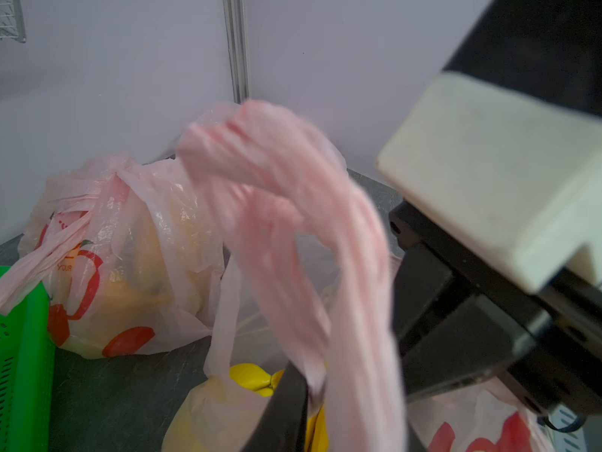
Query: The spot at pixel column 207, row 317 and the spot at pixel column 184, row 72: which one is nearer to the camera?
Result: Out of the spot at pixel column 207, row 317 and the spot at pixel column 184, row 72, closest to the camera is the spot at pixel column 207, row 317.
Query: The spot at pixel column 76, row 333 or the spot at pixel column 421, row 40: which one is nearer the camera?
Result: Comparing the spot at pixel column 76, row 333 with the spot at pixel column 421, row 40, the nearer to the camera is the spot at pixel column 76, row 333.
Query: Tell me the distance between the camera and the spot at pixel column 152, row 171.
Result: The distance from the camera to the spot at pixel column 152, row 171 is 32.7 cm.
Query: Compare the depth of the spot at pixel column 200, row 255 and the spot at pixel column 78, row 104; which is closer to the camera?
Result: Comparing the spot at pixel column 200, row 255 and the spot at pixel column 78, row 104, the smaller distance from the camera belongs to the spot at pixel column 200, row 255.
